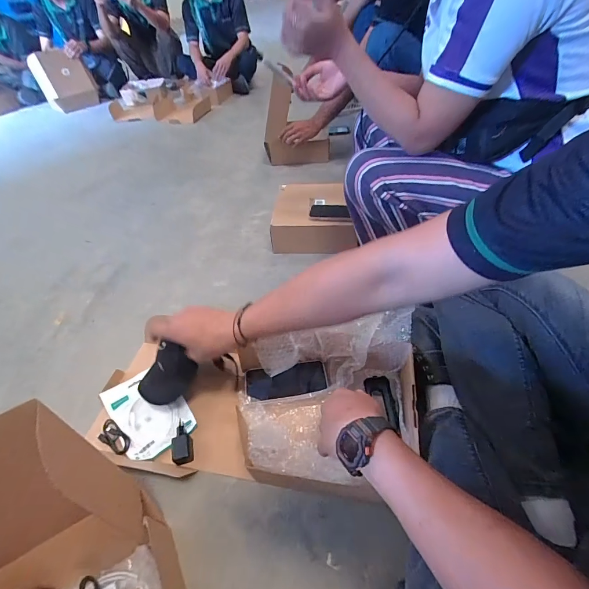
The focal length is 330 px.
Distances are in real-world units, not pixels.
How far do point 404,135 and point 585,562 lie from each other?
2.153 ft

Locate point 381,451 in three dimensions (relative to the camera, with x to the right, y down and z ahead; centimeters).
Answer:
(9.5, 17.1, 35.6)

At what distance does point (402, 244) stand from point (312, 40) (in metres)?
0.533

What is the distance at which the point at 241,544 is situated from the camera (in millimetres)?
504

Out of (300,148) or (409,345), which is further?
(300,148)

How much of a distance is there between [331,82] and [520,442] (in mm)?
774

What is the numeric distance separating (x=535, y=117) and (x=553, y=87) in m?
0.048

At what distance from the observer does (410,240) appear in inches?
14.16

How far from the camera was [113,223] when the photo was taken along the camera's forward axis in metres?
1.176

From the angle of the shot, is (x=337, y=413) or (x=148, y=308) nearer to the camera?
(x=337, y=413)

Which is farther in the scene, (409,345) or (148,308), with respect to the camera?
(148,308)

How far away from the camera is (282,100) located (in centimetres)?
126.0

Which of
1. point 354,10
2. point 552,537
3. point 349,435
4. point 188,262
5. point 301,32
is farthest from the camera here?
point 354,10

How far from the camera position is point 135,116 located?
2004mm

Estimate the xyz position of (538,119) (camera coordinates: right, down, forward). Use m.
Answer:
(0.443, -0.318, 0.596)

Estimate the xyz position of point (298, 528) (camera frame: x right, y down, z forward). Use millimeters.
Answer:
(6, 370, 518)

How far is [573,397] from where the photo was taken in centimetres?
48.4

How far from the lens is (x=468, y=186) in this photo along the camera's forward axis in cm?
65.4

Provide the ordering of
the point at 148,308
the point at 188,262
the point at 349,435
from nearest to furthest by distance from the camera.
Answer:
the point at 349,435
the point at 148,308
the point at 188,262

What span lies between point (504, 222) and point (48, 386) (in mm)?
918

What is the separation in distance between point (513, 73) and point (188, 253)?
35.62 inches

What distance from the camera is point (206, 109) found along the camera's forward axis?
1944 millimetres

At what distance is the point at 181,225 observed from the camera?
3.861ft
